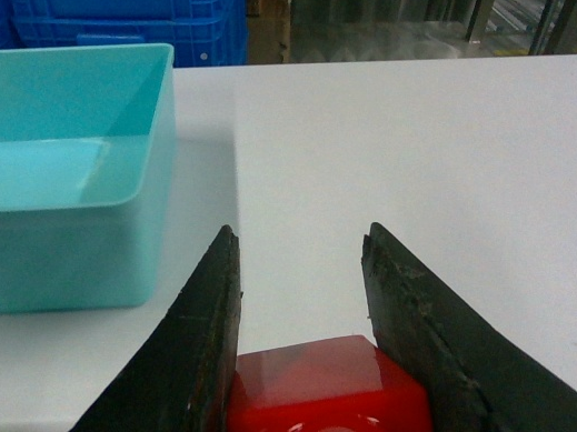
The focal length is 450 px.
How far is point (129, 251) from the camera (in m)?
0.27
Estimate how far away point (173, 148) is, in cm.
44.1
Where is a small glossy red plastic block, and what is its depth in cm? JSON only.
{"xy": [337, 384], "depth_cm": 6.9}
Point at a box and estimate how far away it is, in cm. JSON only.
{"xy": [40, 149], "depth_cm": 46.2}
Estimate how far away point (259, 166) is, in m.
0.44
